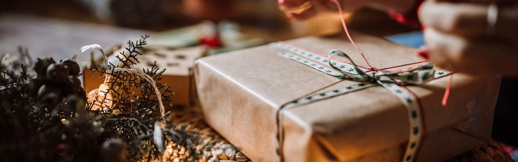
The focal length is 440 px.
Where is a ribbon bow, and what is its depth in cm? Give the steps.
Pixel: (384, 75)
Opposite edges: (328, 64), (433, 78)
Apparent span = sqrt((433 - 328)^2 + (78 - 64)^2) = 106 px
Physical span ≈ 9.0 cm
Depth = focal length * physical span / apparent span = 440 * 9.0 / 106 = 37.4 cm
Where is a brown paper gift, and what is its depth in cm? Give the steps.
Pixel: (163, 61)
Opposite edges: (83, 70), (190, 70)
Apparent span = 190 - 83 = 107 px
Physical span ≈ 12.3 cm
Depth = focal length * physical span / apparent span = 440 * 12.3 / 107 = 50.6 cm
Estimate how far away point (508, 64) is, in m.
0.302
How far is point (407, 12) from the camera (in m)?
0.547
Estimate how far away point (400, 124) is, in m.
0.350
